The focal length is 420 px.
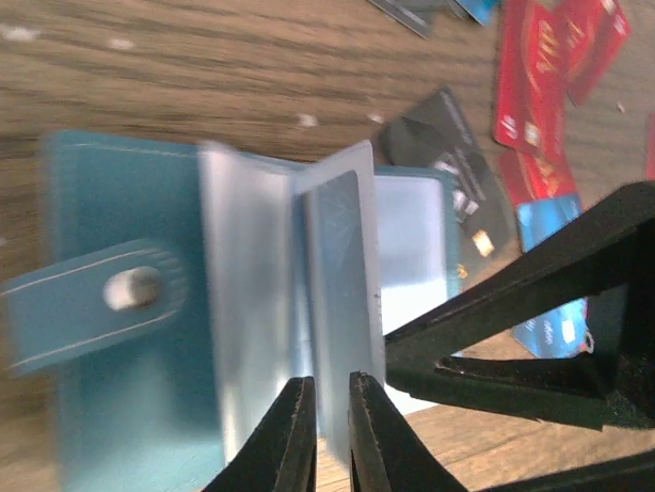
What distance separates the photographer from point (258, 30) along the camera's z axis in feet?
0.517

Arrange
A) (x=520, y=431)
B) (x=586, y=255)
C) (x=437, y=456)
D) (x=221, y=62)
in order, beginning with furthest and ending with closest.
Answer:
(x=520, y=431)
(x=437, y=456)
(x=221, y=62)
(x=586, y=255)

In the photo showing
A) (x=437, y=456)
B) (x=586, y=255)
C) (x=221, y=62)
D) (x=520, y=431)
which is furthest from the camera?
(x=520, y=431)

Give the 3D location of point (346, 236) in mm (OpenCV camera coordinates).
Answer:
(5, -3, 113)

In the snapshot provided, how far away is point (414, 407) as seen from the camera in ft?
0.557

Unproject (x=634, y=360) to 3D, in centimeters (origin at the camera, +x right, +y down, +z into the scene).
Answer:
(7.5, 2.8, 10.1)

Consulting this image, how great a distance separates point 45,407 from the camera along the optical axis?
0.405 feet

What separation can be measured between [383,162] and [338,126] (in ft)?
0.083

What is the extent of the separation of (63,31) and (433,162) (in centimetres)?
14.9

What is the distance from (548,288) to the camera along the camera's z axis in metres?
0.093

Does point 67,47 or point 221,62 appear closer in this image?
point 67,47

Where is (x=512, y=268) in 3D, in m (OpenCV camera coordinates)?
(0.044, 0.005, 0.098)

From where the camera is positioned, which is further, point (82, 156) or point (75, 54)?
point (75, 54)

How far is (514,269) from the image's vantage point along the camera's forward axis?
9.7 cm

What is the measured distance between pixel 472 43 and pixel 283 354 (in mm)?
177

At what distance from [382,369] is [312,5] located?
145 mm

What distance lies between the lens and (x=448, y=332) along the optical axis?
3.85 inches

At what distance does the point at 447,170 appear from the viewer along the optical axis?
197 millimetres

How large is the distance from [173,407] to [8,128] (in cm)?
9.4

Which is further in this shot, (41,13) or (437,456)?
(437,456)

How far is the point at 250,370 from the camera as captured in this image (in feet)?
0.425

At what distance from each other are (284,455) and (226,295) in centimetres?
6.7

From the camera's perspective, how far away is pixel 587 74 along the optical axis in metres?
0.250
